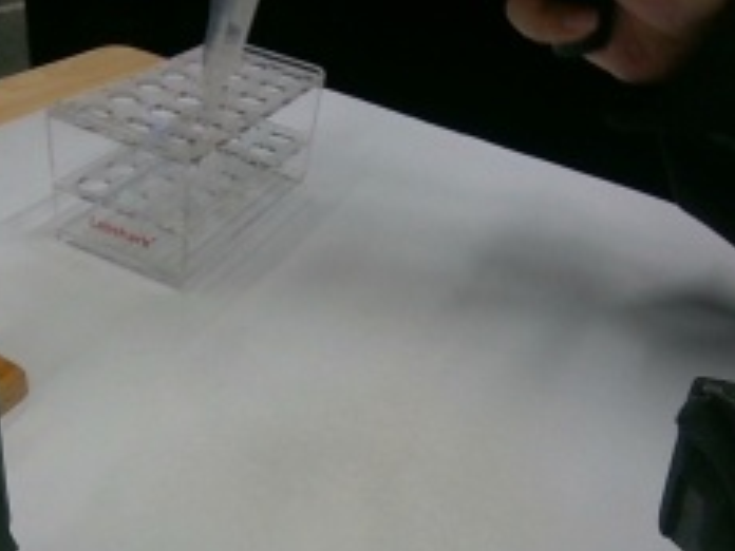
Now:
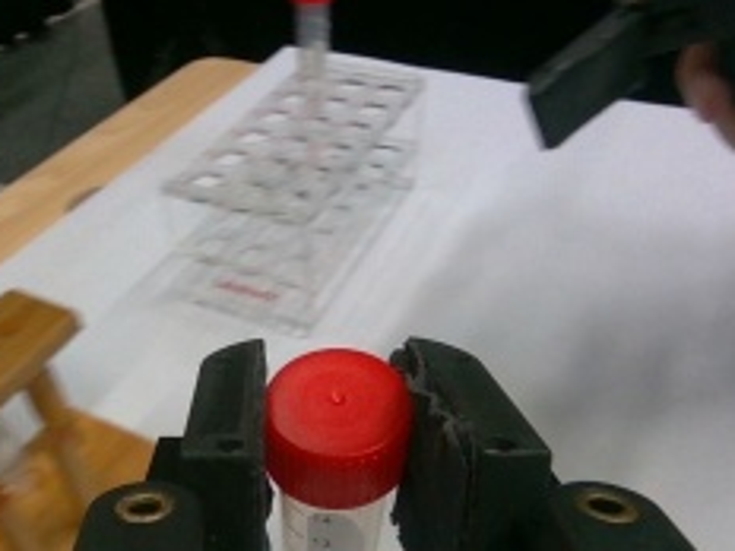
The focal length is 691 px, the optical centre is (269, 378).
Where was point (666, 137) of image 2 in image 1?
[533, 182]
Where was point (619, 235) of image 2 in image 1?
[483, 250]
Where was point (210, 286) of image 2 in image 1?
[86, 228]
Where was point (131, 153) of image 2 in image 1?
[26, 110]
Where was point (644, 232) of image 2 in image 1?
[505, 251]
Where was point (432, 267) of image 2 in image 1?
[309, 249]
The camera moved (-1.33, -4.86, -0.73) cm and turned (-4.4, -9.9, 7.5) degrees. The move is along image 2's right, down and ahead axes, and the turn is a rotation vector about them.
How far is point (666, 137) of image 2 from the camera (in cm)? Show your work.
Match in image 1: (533, 182)
Lens distortion: small
Without the rotation = (533, 182) rotated by (4.4, 9.9, -7.5) degrees = (655, 58)
Parallax in y = 58 - 137 = -79 px
Pixels from centre = 58 - 378 = -320 px
Depth = (focal length × move down - pixels from centre × move ahead) / parallax = (691 × (-4.86) - (-320) × (-0.73)) / (-79) = (-3358.26 - 233.6) / (-79) = -3591.86 / (-79) = 45.5 cm
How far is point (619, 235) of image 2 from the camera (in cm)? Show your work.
Match in image 1: (483, 250)
Lens distortion: small
Without the rotation = (483, 250) rotated by (4.4, 9.9, -7.5) degrees = (604, 145)
Parallax in y = 145 - 235 = -90 px
Pixels from centre = 145 - 378 = -233 px
Depth = (focal length × move down - pixels from centre × move ahead) / parallax = (691 × (-4.86) - (-233) × (-0.73)) / (-90) = (-3358.26 - 170.09) / (-90) = -3528.35 / (-90) = 39.2 cm
